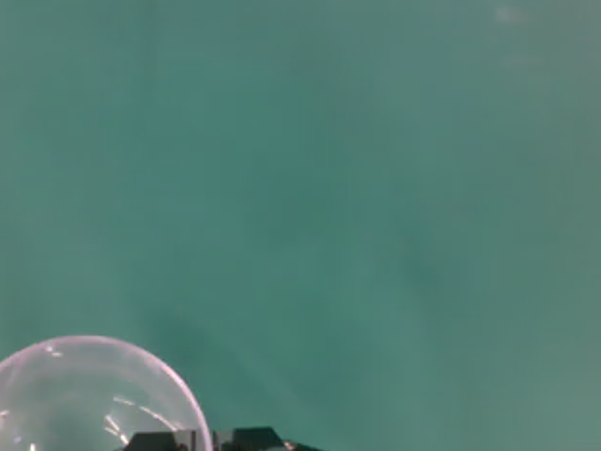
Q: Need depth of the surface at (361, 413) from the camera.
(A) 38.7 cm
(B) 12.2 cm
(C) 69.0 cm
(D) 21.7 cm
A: A
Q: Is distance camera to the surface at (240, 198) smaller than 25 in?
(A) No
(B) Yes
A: B
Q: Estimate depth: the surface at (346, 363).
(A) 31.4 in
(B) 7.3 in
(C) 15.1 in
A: C
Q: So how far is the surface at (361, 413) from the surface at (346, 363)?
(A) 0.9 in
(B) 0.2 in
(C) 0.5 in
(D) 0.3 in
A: A
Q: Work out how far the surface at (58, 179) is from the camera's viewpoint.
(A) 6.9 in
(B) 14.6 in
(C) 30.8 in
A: B
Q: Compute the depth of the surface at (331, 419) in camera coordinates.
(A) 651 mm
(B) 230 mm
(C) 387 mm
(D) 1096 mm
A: C
